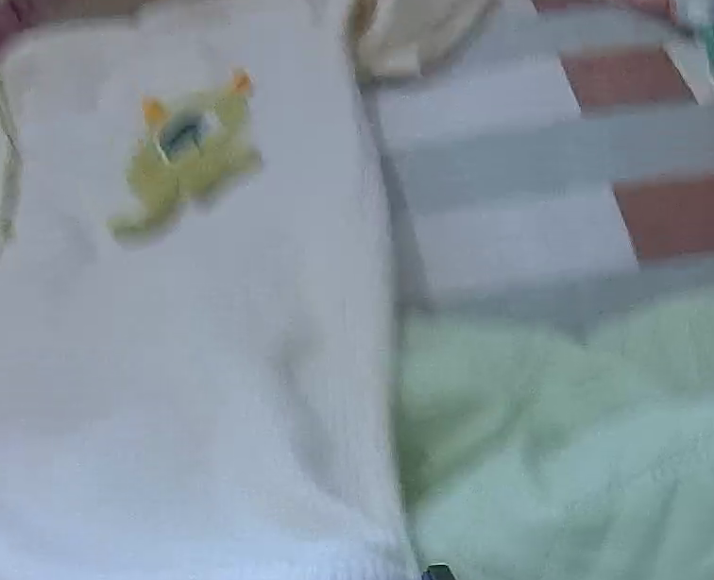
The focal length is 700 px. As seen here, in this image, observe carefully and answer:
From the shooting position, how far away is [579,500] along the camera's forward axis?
0.15 m

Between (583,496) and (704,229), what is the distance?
19.3 cm

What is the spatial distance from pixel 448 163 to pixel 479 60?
10.8 centimetres

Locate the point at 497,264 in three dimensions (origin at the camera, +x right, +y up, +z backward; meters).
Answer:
(0.062, 0.012, -0.315)

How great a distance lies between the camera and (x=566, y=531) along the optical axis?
14.9 cm

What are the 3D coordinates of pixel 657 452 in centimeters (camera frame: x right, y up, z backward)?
(7.2, -3.7, -15.6)

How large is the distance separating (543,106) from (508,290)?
0.463 feet

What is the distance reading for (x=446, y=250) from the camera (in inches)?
12.98

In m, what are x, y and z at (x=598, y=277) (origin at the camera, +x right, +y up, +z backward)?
(0.103, 0.008, -0.294)

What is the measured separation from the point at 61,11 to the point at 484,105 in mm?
542

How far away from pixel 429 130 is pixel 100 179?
21.4cm

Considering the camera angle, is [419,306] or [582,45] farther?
[582,45]

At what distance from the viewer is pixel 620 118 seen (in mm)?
363

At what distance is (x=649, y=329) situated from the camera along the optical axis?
0.771 feet

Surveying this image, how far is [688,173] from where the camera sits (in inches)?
12.65

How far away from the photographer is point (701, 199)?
1.009 ft

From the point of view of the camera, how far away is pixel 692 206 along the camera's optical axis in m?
0.31

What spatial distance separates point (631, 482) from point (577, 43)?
1.141 feet

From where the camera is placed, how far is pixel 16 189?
48.8 centimetres
